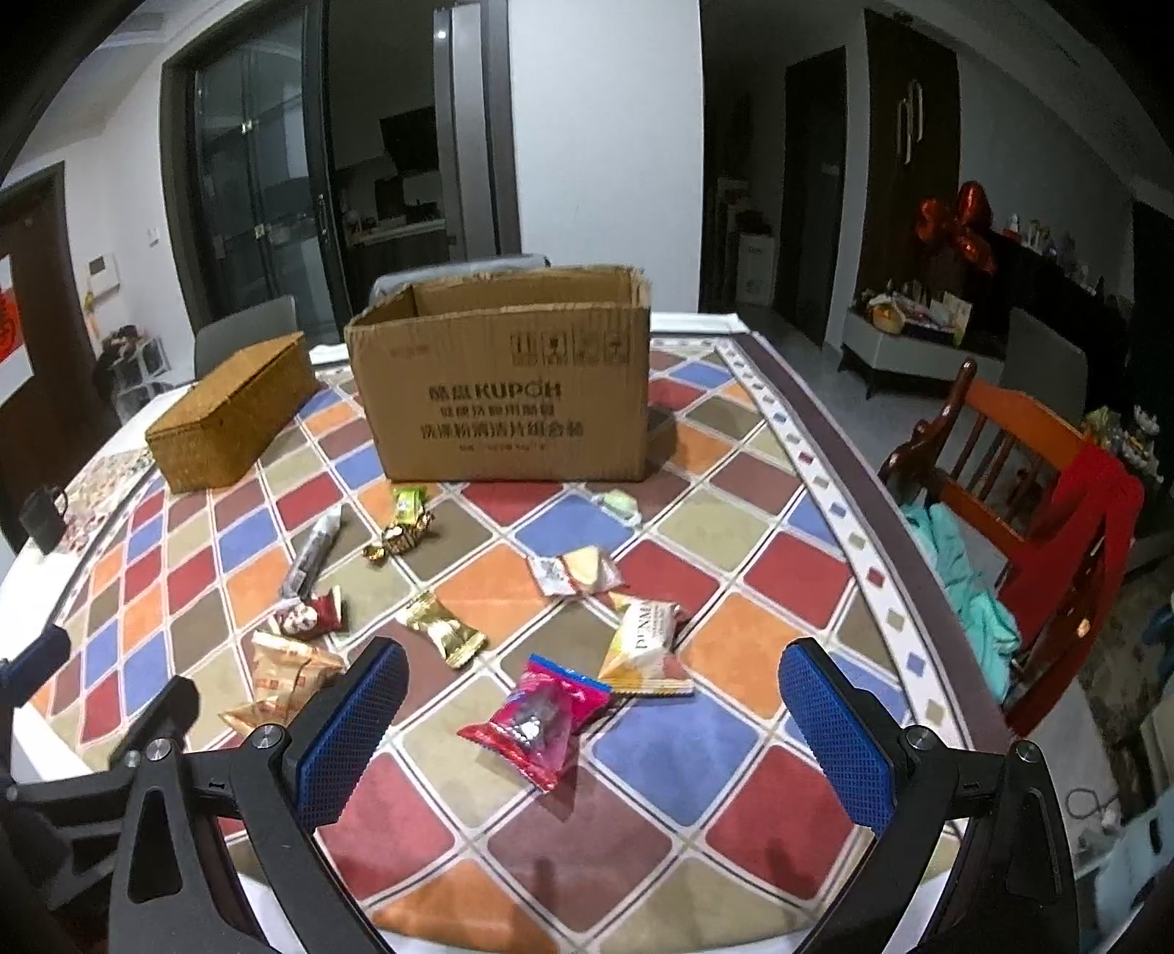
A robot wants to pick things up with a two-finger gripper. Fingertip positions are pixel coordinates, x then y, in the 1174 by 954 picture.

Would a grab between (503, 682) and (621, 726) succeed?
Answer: Yes

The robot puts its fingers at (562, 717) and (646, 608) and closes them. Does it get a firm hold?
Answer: No

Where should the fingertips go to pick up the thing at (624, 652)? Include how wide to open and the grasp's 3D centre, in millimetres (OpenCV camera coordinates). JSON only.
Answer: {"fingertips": [[509, 647], [630, 732]], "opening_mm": 85, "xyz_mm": [-15, 98, 230]}

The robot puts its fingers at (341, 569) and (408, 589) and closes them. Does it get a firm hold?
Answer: No

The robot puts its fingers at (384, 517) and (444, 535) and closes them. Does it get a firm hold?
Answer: Yes

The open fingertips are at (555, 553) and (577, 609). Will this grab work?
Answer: Yes

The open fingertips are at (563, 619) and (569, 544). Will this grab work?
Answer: Yes

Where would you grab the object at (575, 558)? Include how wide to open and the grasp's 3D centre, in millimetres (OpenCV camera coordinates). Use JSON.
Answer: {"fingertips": [[556, 553], [582, 608]], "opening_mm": 50, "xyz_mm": [-17, 48, 294]}

